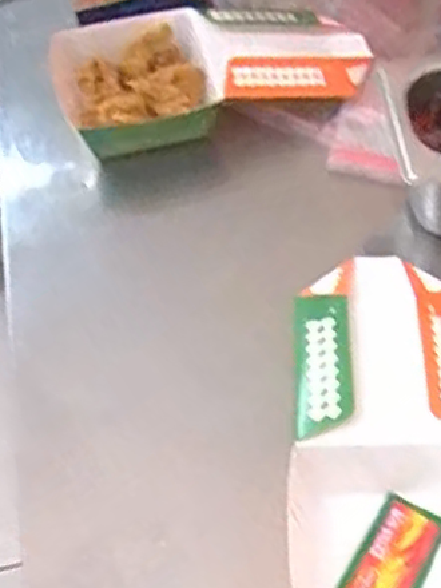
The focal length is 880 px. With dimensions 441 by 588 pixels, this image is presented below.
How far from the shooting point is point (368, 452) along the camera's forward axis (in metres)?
0.479

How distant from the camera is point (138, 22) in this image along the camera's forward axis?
0.705m

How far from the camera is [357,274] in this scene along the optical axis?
553mm

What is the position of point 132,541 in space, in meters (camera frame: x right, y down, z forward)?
(-0.050, 0.144, 0.515)

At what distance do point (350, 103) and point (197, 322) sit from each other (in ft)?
0.732

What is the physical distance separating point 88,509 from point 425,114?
34.7 cm

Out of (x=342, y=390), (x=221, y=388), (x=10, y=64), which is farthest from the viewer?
(x=10, y=64)

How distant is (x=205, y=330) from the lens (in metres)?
0.581

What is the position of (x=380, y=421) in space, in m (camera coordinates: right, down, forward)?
(0.089, 0.071, 0.483)

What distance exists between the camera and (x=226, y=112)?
26.20 inches

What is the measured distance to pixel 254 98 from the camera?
2.174ft

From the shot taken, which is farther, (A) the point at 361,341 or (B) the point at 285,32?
(B) the point at 285,32

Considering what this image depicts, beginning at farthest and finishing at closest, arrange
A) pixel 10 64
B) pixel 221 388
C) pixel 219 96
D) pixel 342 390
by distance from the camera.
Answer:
pixel 10 64
pixel 219 96
pixel 221 388
pixel 342 390

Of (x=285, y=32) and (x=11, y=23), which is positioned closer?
(x=285, y=32)

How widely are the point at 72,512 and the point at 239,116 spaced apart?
31.8 cm

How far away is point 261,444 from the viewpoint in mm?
529

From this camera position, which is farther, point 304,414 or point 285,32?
point 285,32

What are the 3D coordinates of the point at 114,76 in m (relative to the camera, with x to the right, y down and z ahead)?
(-0.083, -0.171, 0.699)

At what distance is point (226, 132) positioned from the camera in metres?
0.681

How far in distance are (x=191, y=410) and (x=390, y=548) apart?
14.9cm

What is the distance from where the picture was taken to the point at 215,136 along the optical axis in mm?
684

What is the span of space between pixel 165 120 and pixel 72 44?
0.358 ft

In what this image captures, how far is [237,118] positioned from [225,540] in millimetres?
322
